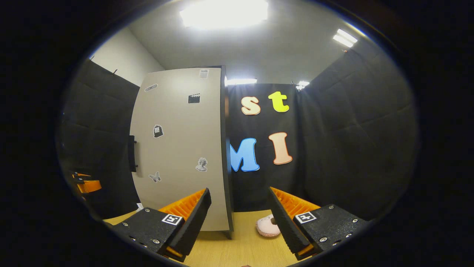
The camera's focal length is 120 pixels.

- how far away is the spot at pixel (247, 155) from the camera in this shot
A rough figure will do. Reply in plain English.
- The depth is 0.92 metres.
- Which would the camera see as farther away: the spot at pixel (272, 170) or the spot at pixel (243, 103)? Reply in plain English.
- It's the spot at pixel (243, 103).
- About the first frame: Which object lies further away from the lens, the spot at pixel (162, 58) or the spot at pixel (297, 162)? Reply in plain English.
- The spot at pixel (162, 58) is more distant.
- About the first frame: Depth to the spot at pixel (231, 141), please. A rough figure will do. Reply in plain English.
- About 0.98 metres from the camera.
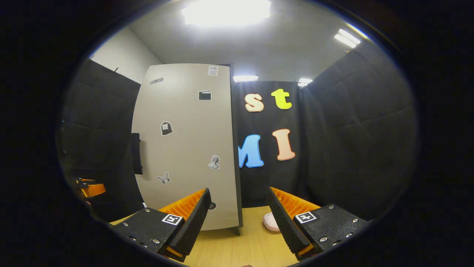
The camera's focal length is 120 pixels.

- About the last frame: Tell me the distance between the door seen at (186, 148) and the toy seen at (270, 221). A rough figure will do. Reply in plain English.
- Roughly 0.50 metres in a straight line.
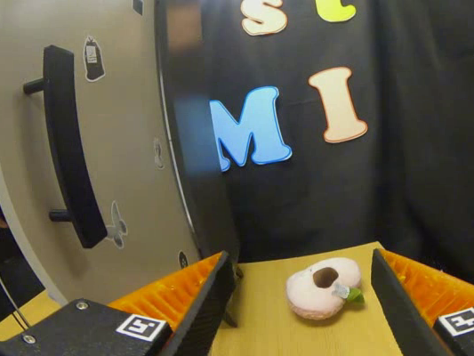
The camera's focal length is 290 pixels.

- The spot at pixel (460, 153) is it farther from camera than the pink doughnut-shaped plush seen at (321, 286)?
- Yep
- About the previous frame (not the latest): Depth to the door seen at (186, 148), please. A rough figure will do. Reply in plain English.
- 0.36 metres, roughly.
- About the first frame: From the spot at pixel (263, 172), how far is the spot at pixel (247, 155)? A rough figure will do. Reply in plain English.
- I get 0.21 metres.
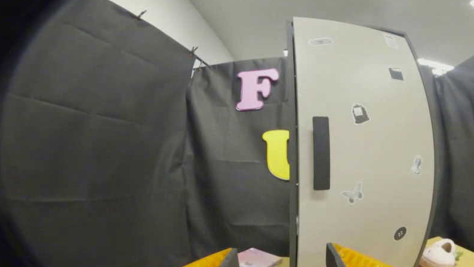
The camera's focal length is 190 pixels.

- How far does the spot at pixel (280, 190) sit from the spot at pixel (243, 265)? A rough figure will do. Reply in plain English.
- I'd say 0.55 metres.
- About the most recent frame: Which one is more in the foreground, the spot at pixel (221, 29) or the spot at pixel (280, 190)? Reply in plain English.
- It's the spot at pixel (280, 190).
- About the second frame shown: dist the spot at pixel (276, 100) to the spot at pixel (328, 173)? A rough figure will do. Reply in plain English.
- It's about 0.87 metres.
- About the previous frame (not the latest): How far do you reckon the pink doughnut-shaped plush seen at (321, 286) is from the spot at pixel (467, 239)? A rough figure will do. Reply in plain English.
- They're about 0.47 metres apart.
